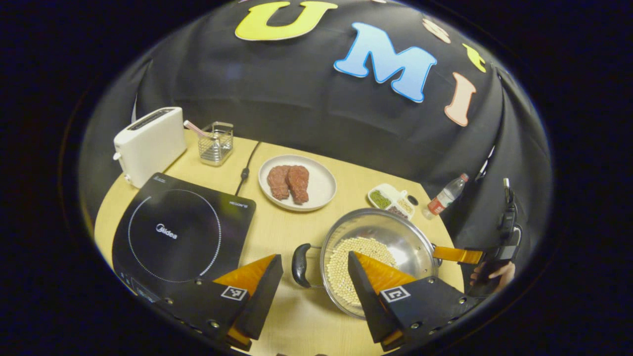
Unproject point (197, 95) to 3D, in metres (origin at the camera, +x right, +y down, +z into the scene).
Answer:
(-0.487, -0.400, 0.410)

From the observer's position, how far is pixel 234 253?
0.666 feet

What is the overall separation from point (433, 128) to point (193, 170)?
3.260 ft

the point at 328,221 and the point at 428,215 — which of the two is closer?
the point at 328,221

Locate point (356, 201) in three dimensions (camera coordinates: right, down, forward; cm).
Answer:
(12.2, 6.8, 46.5)

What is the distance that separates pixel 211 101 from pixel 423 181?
1184mm

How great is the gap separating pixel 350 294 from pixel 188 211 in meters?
0.354

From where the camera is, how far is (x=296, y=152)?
607mm

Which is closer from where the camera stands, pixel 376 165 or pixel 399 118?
pixel 399 118

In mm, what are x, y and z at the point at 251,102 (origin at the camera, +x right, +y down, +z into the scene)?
(-239, -335, 482)

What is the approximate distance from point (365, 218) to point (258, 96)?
1.853 ft

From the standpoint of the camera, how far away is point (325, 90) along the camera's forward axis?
18.62 inches

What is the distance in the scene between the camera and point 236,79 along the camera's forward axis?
0.403 m

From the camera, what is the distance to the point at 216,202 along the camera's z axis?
0.263 meters

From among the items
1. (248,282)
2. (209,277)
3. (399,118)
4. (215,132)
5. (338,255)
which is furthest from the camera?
(399,118)

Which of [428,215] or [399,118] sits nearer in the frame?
[428,215]

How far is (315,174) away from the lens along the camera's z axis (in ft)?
1.639

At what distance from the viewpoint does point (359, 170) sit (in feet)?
2.052

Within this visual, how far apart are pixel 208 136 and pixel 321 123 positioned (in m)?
0.404

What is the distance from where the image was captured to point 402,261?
300 millimetres

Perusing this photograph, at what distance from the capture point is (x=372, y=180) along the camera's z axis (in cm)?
59.5

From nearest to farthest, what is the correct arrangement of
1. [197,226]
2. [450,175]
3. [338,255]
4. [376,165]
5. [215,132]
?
[197,226] < [338,255] < [215,132] < [376,165] < [450,175]

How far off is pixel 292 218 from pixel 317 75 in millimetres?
522
